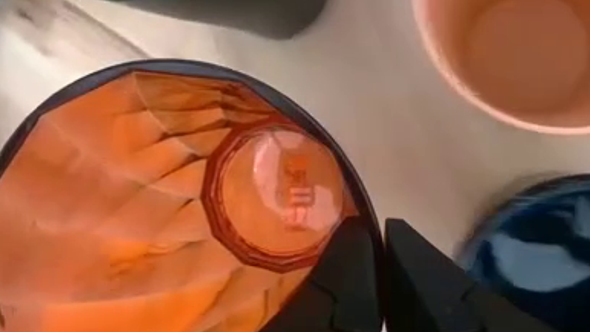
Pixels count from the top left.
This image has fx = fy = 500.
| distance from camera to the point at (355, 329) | 6 centimetres. |
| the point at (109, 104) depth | 12 centimetres. |
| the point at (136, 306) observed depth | 13 centimetres. |
